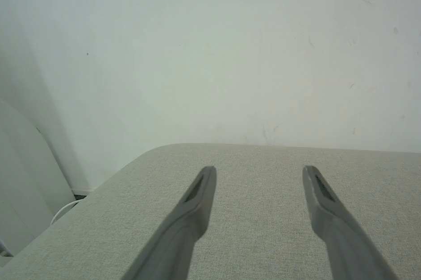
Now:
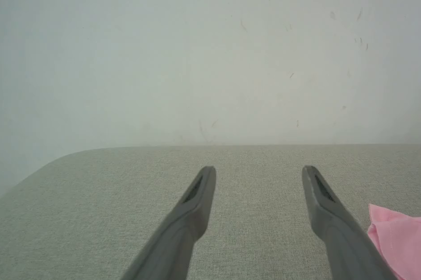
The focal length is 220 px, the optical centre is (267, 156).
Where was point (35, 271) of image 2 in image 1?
[159, 222]
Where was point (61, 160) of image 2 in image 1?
[158, 149]
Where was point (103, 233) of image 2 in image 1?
hidden
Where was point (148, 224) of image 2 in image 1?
[238, 198]
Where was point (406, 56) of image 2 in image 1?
out of view
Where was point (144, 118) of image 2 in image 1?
[218, 120]
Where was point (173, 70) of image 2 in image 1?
[247, 80]
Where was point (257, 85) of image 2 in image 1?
[319, 94]
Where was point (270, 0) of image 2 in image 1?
[337, 19]
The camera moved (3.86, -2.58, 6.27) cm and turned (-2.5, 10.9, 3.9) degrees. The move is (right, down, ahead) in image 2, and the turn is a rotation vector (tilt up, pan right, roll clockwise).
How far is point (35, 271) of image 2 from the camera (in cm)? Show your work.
Match in image 1: (159, 222)
Lens distortion: too large to triangulate
Depth by eye ~ 20.4 cm
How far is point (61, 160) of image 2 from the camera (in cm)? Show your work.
Match in image 1: (158, 149)
Lens distortion: too large to triangulate
Depth by eye ~ 42.9 cm
